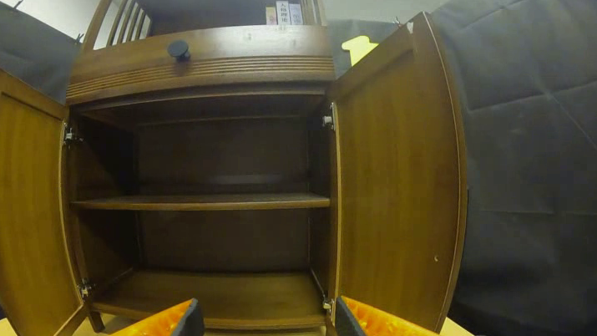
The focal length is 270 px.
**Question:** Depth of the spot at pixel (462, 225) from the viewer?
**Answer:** ~18.8 centimetres.

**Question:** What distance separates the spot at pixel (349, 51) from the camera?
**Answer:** ~119.9 centimetres.

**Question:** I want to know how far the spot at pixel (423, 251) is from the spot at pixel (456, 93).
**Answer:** ~16.6 centimetres.

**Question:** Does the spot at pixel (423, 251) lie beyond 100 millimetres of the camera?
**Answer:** Yes.

